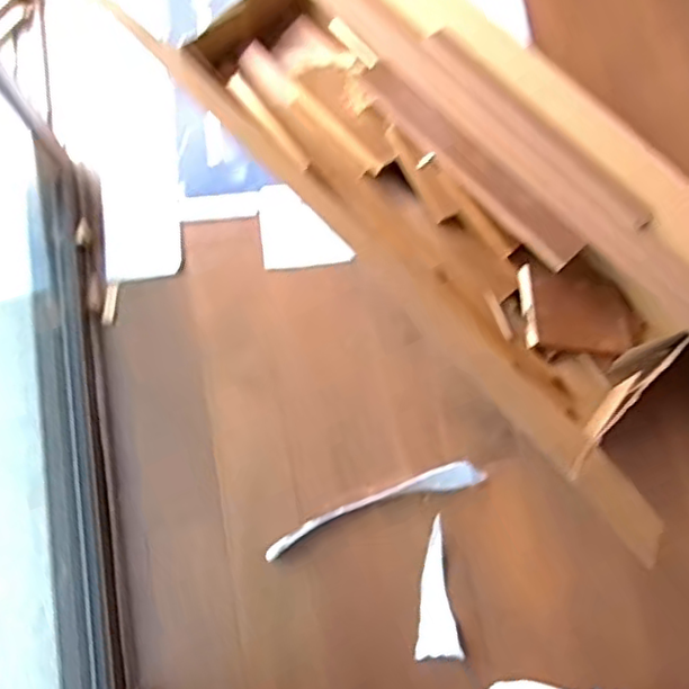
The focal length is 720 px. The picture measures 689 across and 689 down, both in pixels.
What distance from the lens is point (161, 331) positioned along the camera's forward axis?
47.17 inches

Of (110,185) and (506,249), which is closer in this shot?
(506,249)

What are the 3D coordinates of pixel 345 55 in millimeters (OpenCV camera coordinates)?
(1, -496, 1243)

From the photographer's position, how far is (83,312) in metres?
1.183

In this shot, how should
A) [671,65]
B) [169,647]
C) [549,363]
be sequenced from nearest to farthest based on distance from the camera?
1. [169,647]
2. [549,363]
3. [671,65]

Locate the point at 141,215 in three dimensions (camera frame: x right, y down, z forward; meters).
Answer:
(-0.347, -0.220, 1.235)

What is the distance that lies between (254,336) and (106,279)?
27.0 centimetres

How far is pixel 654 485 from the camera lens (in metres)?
1.132

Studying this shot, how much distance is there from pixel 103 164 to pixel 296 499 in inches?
26.04

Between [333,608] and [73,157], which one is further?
[73,157]

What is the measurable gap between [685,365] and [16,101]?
1060 mm

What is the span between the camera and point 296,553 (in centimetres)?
112.2

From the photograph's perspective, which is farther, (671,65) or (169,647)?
(671,65)

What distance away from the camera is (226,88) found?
3.703ft

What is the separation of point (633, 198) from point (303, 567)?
2.460ft

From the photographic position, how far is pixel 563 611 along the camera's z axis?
3.640ft

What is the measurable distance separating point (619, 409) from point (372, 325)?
38.8 cm

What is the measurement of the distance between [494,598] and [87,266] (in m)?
0.839

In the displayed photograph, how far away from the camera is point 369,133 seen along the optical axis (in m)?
1.149

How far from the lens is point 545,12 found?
138.6 cm

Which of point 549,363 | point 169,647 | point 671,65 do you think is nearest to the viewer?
point 169,647

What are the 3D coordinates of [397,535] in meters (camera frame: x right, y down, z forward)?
(0.084, 0.299, 1.134)

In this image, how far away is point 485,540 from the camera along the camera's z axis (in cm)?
112.3
